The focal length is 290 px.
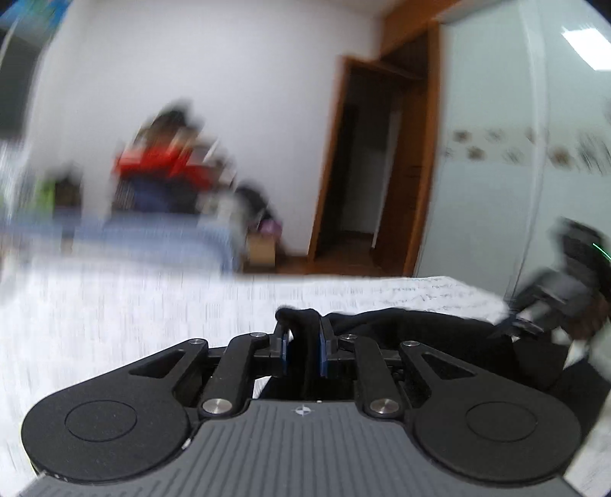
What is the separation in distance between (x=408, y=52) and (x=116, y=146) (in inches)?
109.45

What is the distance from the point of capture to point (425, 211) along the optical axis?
1.66 metres

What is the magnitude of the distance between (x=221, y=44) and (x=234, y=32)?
0.583 feet

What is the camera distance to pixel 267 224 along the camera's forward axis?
7.720 ft

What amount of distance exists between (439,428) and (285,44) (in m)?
2.95

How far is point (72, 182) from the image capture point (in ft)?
6.40

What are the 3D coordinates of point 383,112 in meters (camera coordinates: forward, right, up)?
(3.337, 1.116, 1.964)

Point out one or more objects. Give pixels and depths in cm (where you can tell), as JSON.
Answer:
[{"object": "pale wardrobe", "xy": [489, 153], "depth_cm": 113.8}, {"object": "open wooden doorway", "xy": [367, 172], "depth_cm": 379.7}, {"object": "black pants", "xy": [420, 337]}, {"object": "cardboard box", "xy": [262, 250], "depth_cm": 225.8}]

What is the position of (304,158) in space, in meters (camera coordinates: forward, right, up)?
(2.573, 0.046, 0.945)

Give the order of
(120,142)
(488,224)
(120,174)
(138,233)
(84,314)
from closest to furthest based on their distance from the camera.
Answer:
(84,314) < (138,233) < (488,224) < (120,174) < (120,142)

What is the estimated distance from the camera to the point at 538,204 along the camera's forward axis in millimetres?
839

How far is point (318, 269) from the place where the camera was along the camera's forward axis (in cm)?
251.9

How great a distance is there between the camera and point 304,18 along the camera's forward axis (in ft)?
6.81

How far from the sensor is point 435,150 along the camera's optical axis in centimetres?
157.0

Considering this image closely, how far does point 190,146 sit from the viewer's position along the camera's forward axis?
1.88 meters

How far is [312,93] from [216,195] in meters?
1.36

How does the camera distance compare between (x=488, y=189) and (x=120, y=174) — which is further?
(x=120, y=174)

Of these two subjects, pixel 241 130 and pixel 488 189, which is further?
pixel 241 130
